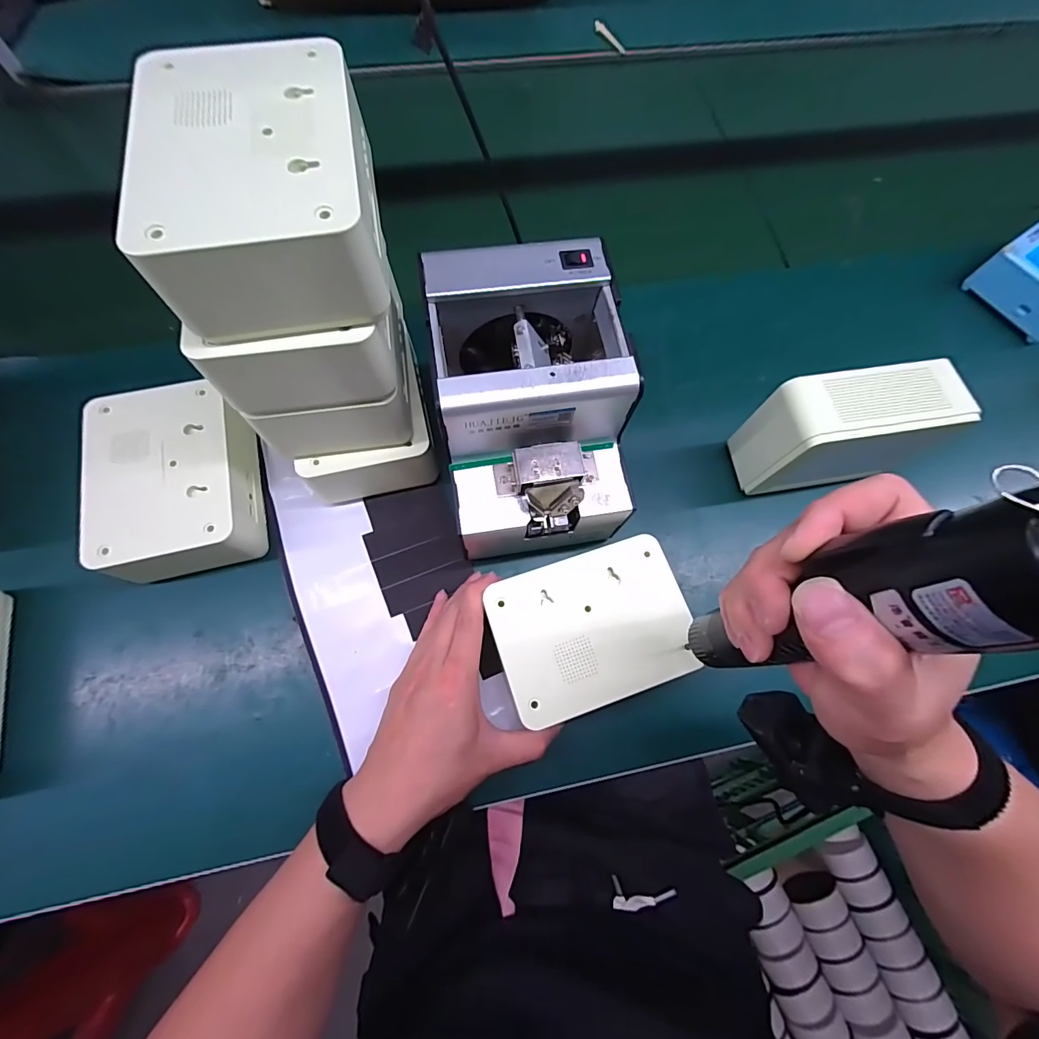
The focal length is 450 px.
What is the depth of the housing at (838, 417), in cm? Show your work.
Opposite edges: (727, 443), (980, 406)
Actual size ≈ 21.4 cm
Size in pixels = √((980 − 727)² + (443 − 406)²) = 256 px
Distance from the camera = focal length × actual size / size in pixels = 450 × 21.4 / 256 = 37.6 cm
